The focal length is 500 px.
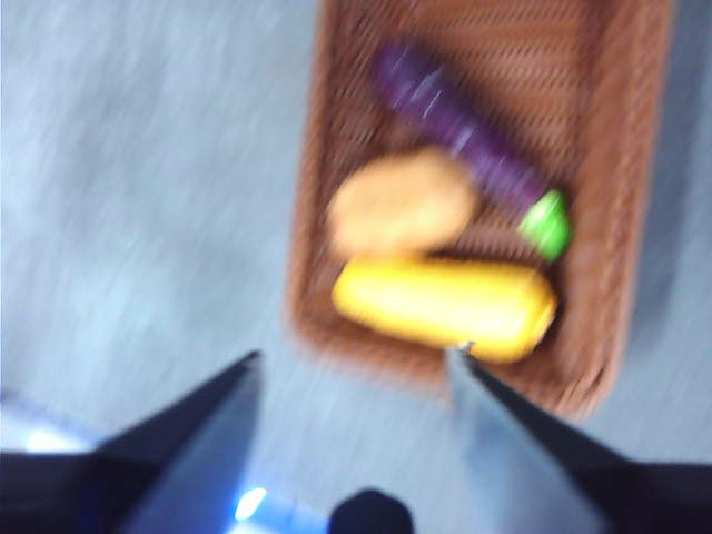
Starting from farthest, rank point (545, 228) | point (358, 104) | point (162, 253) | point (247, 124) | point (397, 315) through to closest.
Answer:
point (162, 253), point (247, 124), point (358, 104), point (397, 315), point (545, 228)

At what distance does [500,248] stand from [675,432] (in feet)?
0.46

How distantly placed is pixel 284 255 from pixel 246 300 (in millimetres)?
53

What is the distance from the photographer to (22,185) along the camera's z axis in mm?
561

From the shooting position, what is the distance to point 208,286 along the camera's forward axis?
1.426 ft

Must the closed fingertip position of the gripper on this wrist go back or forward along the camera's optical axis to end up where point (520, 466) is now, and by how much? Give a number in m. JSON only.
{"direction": "back", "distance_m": 0.044}

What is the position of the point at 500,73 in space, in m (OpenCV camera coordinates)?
(0.086, -0.121, 0.319)

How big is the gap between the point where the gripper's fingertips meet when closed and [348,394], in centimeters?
24.8

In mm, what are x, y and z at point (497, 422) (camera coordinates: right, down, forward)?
(26, 31, 98)

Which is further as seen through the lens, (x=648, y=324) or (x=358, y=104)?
(x=358, y=104)

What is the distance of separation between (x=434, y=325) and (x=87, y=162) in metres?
0.41

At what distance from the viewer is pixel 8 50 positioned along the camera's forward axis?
0.58 meters

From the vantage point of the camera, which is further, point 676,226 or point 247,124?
point 247,124

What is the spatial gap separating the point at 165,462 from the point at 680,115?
0.32m

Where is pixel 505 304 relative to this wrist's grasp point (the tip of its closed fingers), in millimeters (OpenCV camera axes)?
(77, -5, 139)

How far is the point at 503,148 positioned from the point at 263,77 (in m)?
0.23

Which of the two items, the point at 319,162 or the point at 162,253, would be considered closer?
the point at 319,162

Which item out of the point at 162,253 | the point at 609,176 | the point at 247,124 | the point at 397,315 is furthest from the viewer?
the point at 162,253

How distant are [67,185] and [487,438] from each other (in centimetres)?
55.1

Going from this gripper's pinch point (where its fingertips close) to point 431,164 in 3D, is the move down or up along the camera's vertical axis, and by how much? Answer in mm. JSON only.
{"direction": "up", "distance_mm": 83}

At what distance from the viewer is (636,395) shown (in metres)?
0.29

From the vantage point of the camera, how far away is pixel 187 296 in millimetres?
445

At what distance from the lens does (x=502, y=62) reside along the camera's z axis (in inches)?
12.52

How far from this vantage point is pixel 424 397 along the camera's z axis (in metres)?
0.34

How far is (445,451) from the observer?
0.34 meters

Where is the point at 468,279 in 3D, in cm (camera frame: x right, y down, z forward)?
(6.0, 0.8, 28.7)

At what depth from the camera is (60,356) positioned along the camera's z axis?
522 millimetres
